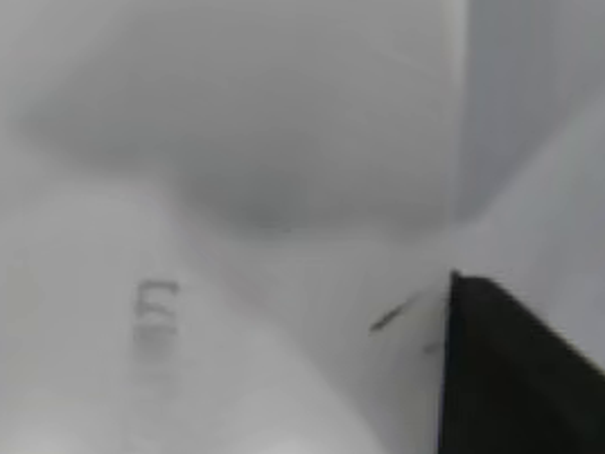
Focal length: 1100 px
From the lens, the eraser at (154, 46) is about 10 cm away.
The distance between the camera and point (281, 86) comes out to 10 cm.
By my estimate, point (572, 364) is 10 cm from the camera.
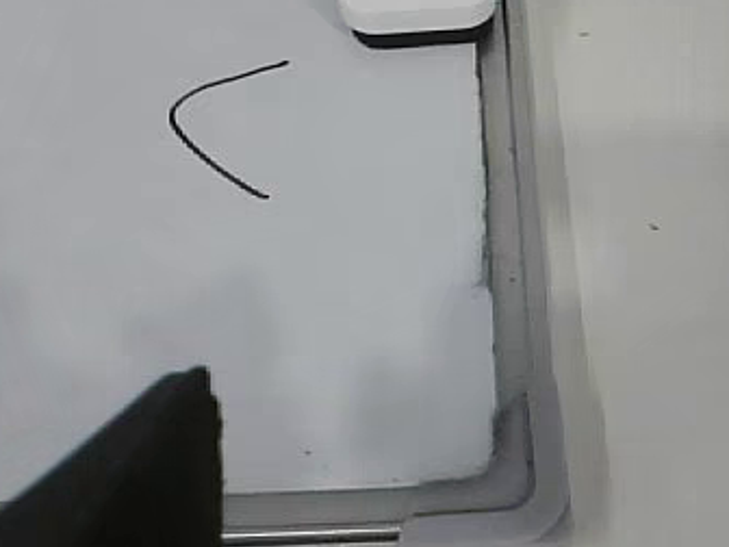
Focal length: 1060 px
From the lens, point (369, 409) is about 32 cm away.
The distance between the camera and point (515, 77) comes out to 39 cm.
By my estimate, point (439, 126) is 38 cm from the camera.
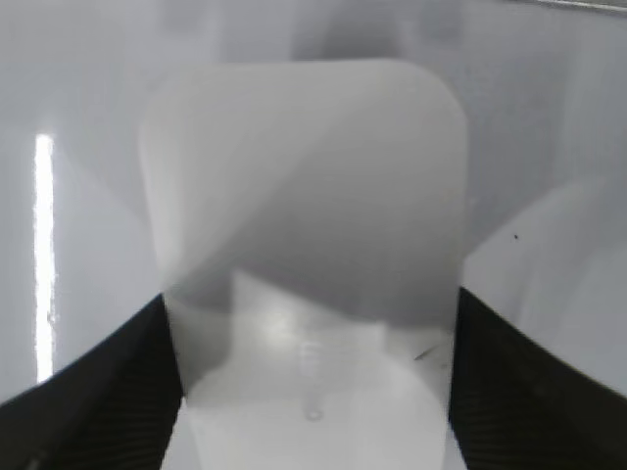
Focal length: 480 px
From the lens, the eraser at (305, 225) is about 9 cm away.
The distance between the camera and point (208, 139) comes out to 9 cm.
By my estimate, point (516, 373) is 8 cm from the camera.
